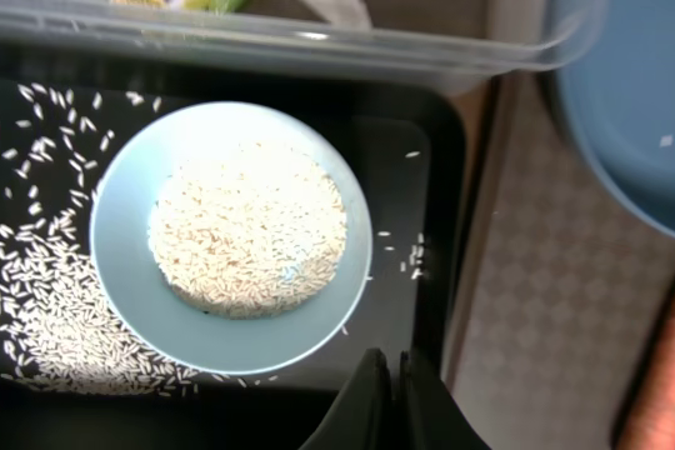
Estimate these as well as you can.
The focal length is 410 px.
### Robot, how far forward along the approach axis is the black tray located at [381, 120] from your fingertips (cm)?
around 15.6 cm

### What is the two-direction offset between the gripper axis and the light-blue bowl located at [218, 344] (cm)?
left by 8.6 cm; down by 6.7 cm

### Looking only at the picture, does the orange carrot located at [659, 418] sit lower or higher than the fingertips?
lower

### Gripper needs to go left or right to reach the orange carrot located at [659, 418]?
right

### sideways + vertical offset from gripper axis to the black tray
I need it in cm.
left by 0.6 cm; up by 2.6 cm

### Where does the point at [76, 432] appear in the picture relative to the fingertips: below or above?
below

